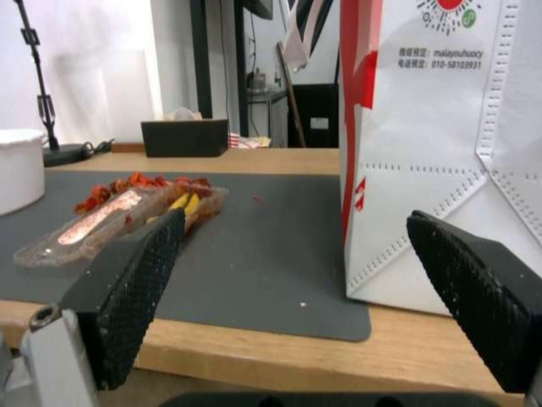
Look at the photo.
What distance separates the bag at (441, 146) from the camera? approximately 19.9 centimeters
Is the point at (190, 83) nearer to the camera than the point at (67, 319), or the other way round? the point at (67, 319)
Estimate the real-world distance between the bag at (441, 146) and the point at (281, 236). approximately 23.1 centimeters
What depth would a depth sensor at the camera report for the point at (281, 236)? approximately 39.1 centimeters
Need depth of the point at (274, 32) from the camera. approximately 255.3 centimeters
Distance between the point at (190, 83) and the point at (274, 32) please approximately 177.3 centimeters
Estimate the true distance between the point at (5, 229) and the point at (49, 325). approximately 48.9 centimeters
